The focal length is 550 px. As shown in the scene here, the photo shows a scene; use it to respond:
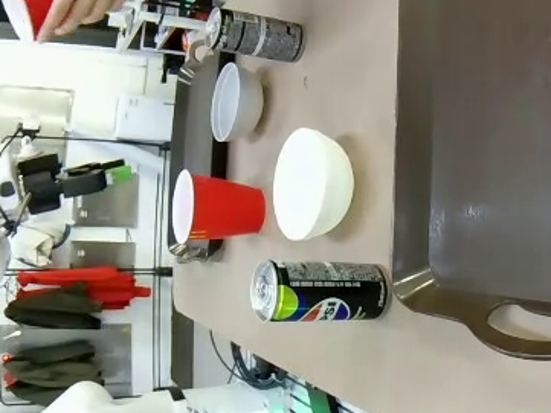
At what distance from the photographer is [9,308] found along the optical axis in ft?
11.818

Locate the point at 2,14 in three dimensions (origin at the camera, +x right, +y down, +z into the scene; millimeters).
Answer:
(-2017, -1443, 3576)

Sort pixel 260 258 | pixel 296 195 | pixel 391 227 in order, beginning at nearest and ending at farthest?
pixel 391 227 < pixel 296 195 < pixel 260 258

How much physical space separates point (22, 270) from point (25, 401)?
3.205 ft

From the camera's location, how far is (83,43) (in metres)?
3.806

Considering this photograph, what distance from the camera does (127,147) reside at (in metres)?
3.986

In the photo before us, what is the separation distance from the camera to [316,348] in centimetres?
60.2

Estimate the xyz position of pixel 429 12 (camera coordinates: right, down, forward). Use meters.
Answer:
(0.128, -0.171, 0.448)

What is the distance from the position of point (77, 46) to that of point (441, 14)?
12.627 feet

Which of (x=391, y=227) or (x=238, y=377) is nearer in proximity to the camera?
(x=391, y=227)

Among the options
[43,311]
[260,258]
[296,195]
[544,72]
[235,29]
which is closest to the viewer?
[544,72]

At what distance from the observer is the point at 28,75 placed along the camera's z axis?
3672 mm

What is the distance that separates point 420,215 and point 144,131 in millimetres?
3781

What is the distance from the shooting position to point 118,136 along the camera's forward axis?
155.29 inches

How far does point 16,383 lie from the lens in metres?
3.611

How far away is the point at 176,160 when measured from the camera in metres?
1.197

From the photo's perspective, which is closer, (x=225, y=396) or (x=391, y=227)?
(x=391, y=227)

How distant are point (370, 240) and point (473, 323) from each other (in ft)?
0.586

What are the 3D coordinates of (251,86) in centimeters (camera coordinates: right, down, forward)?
(-3.5, -16.4, 74.3)

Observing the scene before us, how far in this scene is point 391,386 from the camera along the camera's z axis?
0.474 metres

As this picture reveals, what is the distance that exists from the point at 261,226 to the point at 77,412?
50.9 cm

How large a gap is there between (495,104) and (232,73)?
1.529ft

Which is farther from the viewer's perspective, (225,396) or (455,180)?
(225,396)
